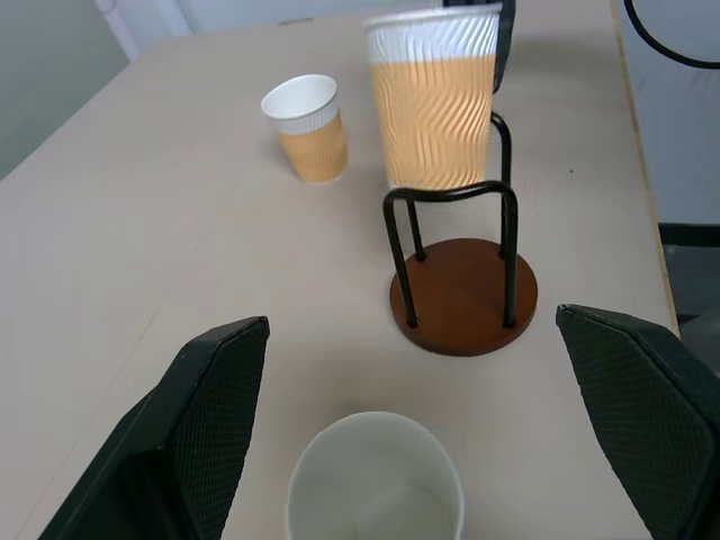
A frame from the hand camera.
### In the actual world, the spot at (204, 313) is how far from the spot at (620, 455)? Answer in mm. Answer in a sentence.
The Euclidean distance from the spot at (204, 313) to the spot at (620, 455) measures 332 millimetres.

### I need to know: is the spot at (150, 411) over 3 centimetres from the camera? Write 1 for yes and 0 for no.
1

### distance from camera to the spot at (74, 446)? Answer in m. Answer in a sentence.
The spot at (74, 446) sits 0.315 metres from the camera.

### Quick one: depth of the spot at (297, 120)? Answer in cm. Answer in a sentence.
From where the picture was taken, the spot at (297, 120) is about 38.6 centimetres away.

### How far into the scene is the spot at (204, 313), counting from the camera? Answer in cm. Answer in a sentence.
From the lens, the spot at (204, 313) is about 36.2 centimetres away.

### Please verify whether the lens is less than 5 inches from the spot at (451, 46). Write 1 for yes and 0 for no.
0

